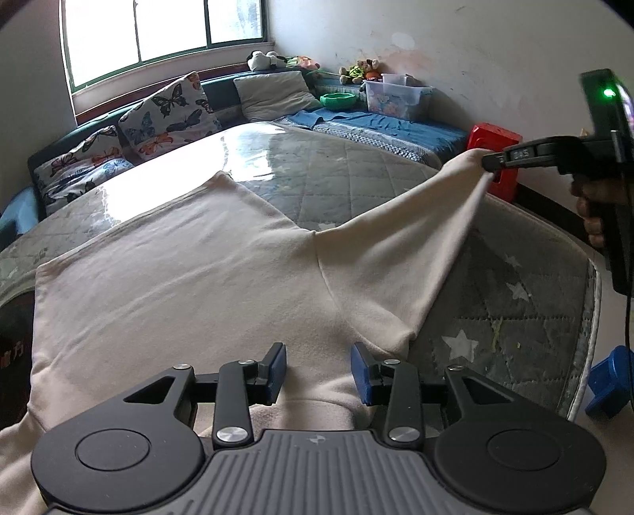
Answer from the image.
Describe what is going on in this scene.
A cream garment is spread over a table with a grey quilted cover, and a hand-held gripper on the right is pulling one sleeve out to the side. Another gripper's dark jaws are in the foreground. Behind the table is a blue seat with patterned cushions, soft toys and a plastic tub, near a bright window.

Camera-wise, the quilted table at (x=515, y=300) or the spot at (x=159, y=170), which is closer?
the quilted table at (x=515, y=300)

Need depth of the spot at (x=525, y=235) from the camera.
0.259 m

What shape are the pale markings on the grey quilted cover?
Five-pointed stars.

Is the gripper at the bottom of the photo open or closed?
It is open, with a clear gap between its two jaws.

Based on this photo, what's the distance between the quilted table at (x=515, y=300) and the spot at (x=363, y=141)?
1.468 m

